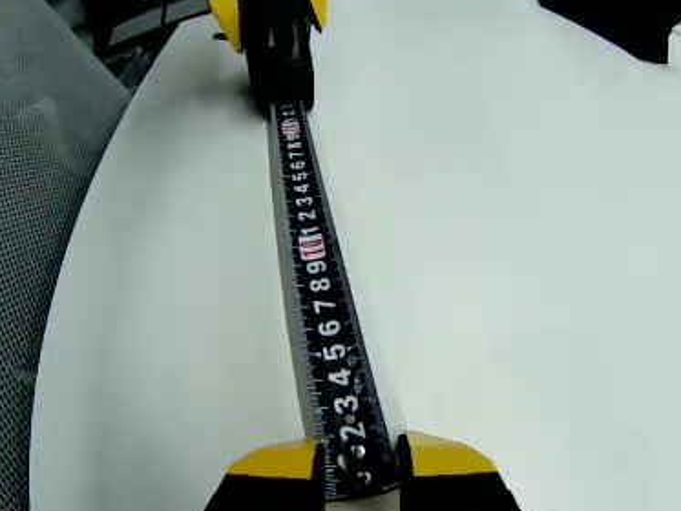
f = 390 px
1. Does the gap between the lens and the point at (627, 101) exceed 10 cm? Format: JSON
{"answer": true}
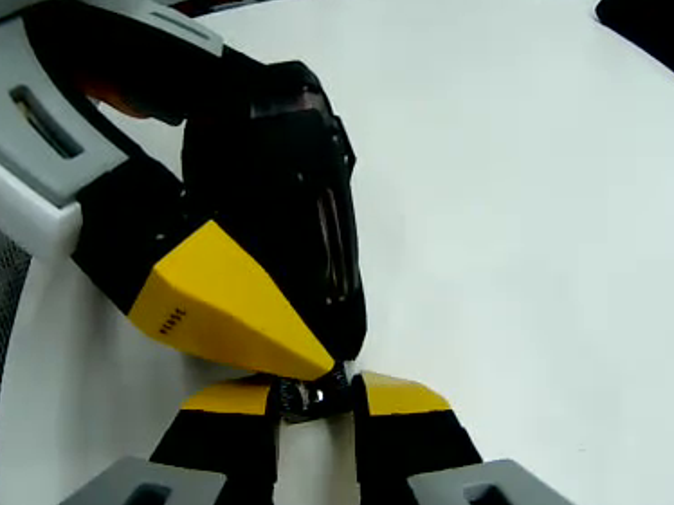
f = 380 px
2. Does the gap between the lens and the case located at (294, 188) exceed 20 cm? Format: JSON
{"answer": false}
